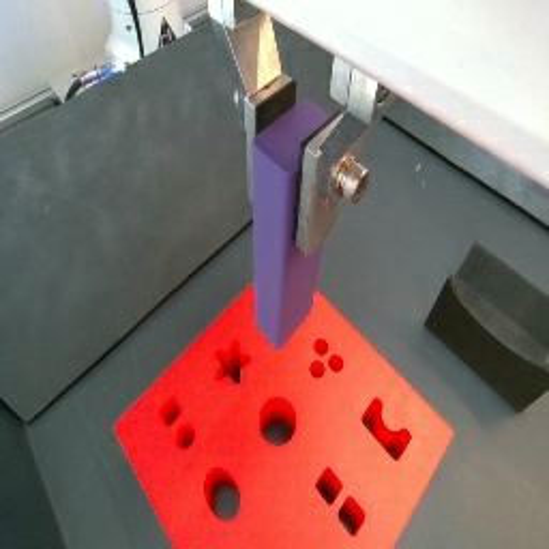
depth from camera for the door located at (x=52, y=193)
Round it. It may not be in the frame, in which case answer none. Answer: none
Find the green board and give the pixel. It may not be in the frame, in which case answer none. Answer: none
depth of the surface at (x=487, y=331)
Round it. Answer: 35 centimeters from the camera.
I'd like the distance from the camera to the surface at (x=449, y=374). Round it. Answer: The surface at (x=449, y=374) sits about 39 centimeters away.
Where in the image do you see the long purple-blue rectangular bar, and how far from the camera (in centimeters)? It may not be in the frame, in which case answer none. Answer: (x=286, y=241), 15 centimeters
